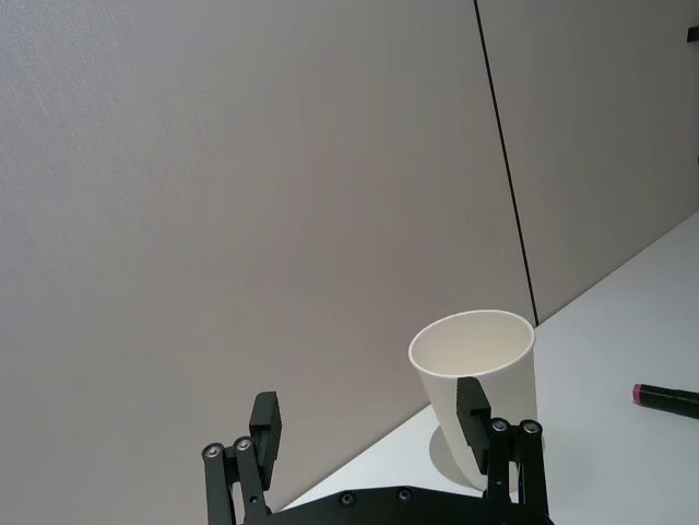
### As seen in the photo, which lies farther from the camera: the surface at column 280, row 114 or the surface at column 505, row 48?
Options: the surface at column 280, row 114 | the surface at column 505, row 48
the surface at column 505, row 48

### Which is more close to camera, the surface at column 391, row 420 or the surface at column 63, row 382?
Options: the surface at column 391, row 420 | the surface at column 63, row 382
the surface at column 63, row 382

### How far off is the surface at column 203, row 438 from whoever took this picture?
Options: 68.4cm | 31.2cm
31.2cm

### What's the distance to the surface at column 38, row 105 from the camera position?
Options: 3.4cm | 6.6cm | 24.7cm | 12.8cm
24.7cm

